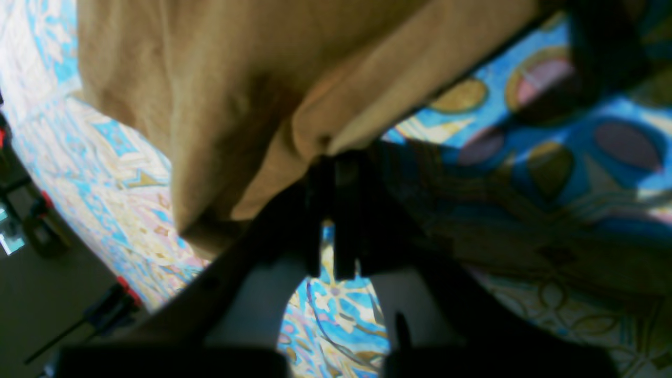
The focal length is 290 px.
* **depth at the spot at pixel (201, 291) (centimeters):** 6
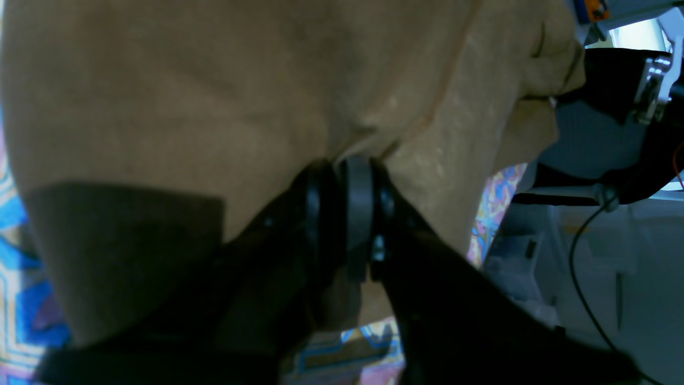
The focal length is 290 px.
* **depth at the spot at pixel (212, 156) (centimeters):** 10
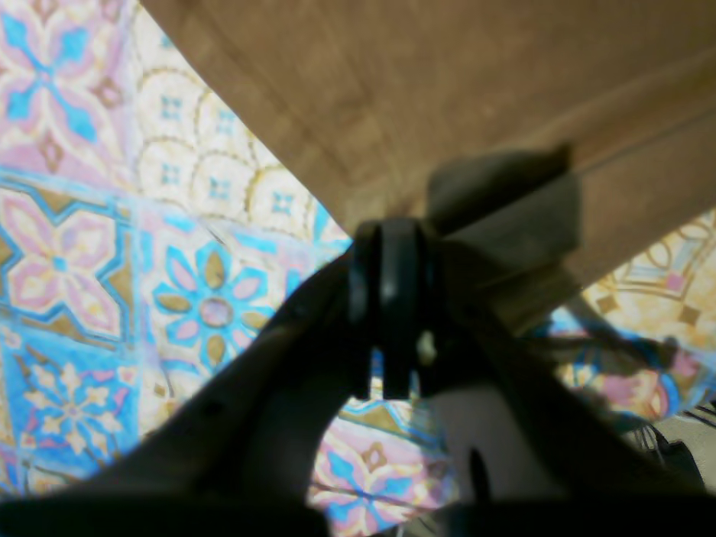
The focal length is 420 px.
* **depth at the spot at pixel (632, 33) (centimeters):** 14
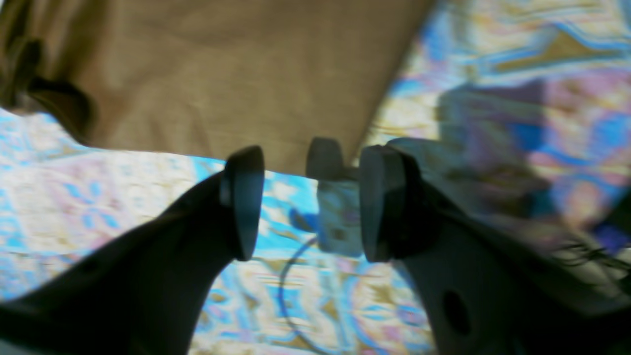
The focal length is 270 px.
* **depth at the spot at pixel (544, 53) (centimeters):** 12
